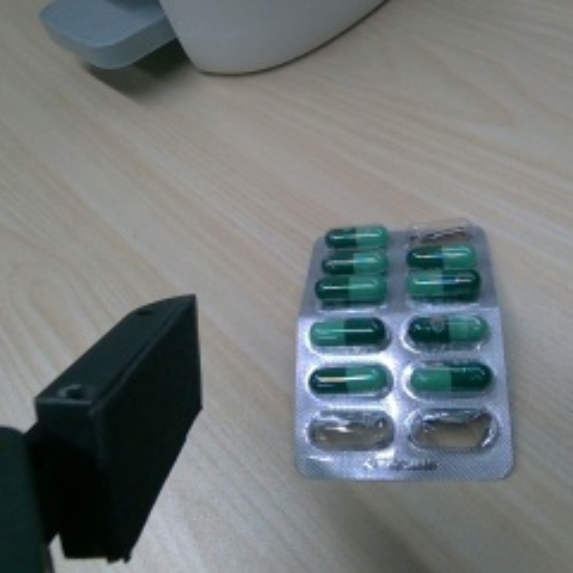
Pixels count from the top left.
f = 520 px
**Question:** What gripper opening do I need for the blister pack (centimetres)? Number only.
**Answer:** 5.6

